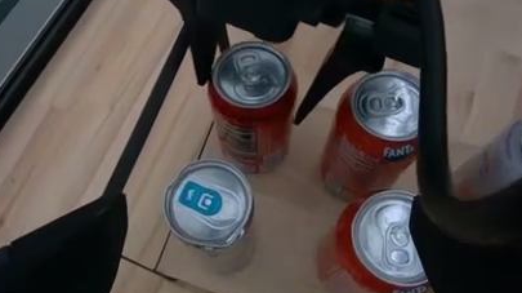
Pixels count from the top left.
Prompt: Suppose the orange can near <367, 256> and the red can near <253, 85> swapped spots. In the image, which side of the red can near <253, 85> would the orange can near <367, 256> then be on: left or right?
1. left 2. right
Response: 1

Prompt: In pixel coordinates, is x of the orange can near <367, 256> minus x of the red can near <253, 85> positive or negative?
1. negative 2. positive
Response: 2

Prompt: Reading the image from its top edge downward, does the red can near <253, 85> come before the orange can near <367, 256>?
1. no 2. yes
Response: 2

